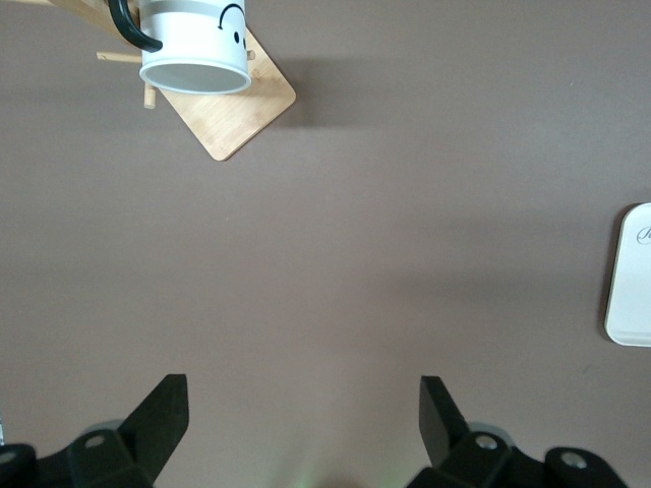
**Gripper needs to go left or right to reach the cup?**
The cup? left.

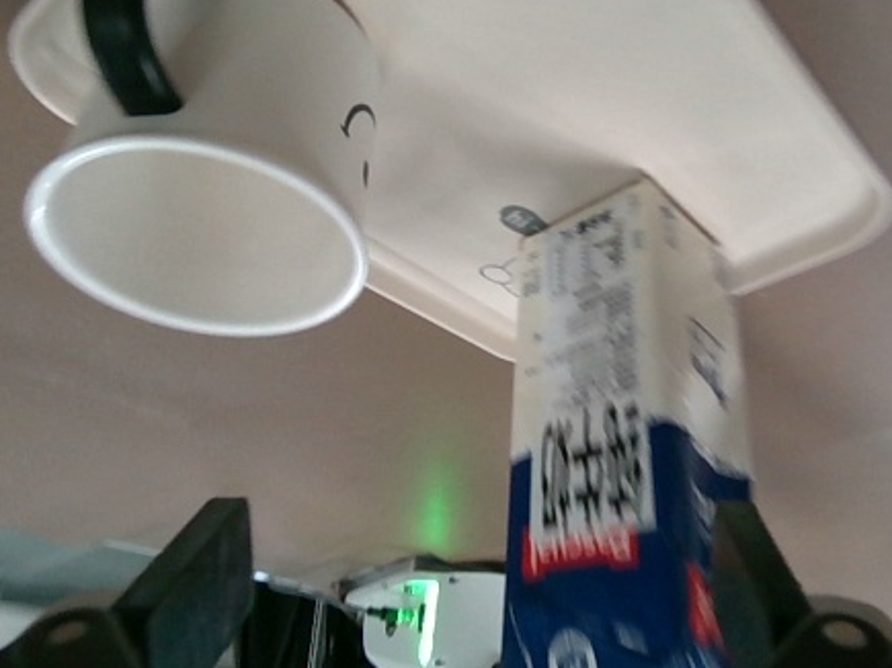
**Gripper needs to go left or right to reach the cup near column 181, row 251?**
The cup? left.

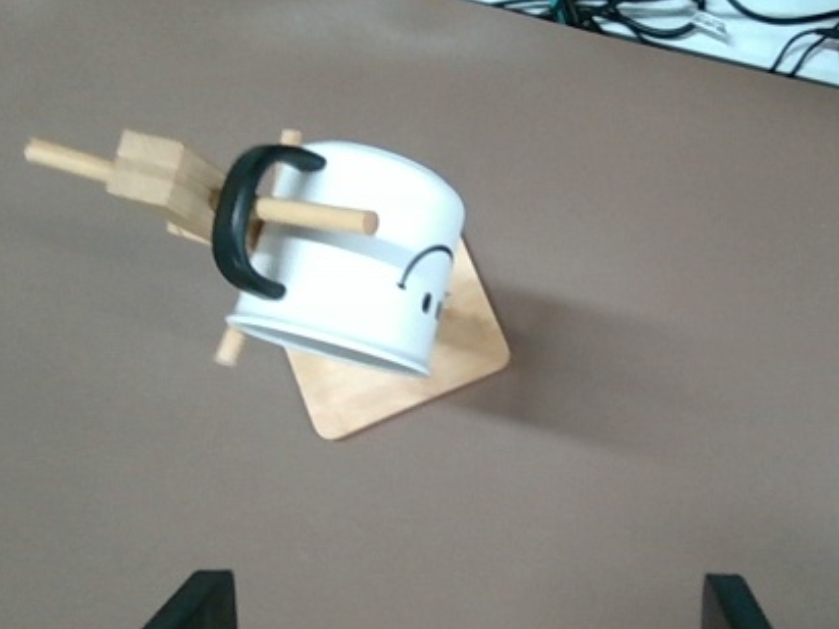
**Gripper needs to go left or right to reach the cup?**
The cup? left.

